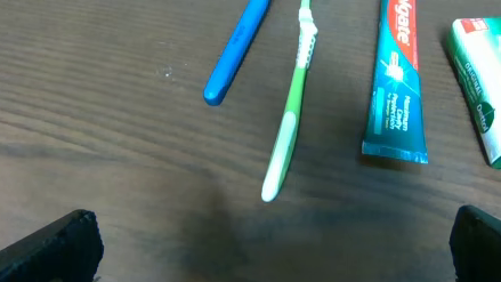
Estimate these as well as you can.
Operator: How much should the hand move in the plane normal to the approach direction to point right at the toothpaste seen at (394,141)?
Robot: Go 6.8 centimeters right and 3.5 centimeters down.
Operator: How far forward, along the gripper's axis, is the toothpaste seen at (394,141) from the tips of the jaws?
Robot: Estimated 9.5 centimeters.
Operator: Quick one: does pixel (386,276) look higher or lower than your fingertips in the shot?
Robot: Pixel (386,276) is lower in the shot.
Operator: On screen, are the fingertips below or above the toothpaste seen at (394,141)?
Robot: In the shot, the fingertips are below the toothpaste seen at (394,141).
